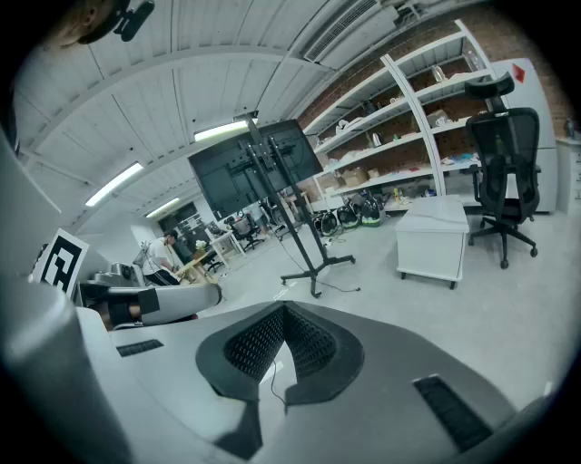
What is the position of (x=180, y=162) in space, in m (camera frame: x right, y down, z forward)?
(-2.754, -1.751, 2.779)

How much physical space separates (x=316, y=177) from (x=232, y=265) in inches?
109.15

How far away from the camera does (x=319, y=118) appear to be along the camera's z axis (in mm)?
1881

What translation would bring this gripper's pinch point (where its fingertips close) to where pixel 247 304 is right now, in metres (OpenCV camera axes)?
(-0.505, 0.850, 1.462)

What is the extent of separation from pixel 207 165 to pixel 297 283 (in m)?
1.558

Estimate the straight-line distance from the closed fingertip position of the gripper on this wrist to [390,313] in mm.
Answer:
1079

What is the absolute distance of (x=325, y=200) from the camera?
278.4 centimetres

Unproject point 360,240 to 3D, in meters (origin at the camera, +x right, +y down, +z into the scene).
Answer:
(0.978, 0.125, 1.756)

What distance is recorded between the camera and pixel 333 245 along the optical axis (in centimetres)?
198.4

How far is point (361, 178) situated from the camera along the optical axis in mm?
1995

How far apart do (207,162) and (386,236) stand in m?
2.159

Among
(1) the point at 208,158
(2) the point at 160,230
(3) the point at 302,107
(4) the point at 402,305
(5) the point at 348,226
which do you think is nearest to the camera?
(4) the point at 402,305

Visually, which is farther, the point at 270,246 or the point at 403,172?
the point at 270,246

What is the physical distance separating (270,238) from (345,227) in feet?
7.599

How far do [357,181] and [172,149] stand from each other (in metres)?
3.642

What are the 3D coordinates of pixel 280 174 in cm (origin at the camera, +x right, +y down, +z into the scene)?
(-8.4, -55.0, 127.8)

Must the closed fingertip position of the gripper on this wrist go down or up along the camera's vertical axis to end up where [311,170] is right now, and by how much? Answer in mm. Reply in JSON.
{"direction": "up", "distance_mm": 693}

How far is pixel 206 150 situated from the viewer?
3.660 ft

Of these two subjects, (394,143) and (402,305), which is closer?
(402,305)

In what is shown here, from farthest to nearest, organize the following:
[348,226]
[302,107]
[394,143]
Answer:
1. [302,107]
2. [348,226]
3. [394,143]

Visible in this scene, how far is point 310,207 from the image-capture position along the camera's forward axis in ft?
13.561

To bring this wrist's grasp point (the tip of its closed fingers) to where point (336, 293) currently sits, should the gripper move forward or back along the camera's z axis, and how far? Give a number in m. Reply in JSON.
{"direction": "forward", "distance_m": 1.052}

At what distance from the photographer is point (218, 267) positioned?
3.585m

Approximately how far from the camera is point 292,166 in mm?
1334

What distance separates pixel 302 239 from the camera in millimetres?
2756

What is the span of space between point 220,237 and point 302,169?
255.0 cm

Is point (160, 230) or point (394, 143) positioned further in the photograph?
point (160, 230)
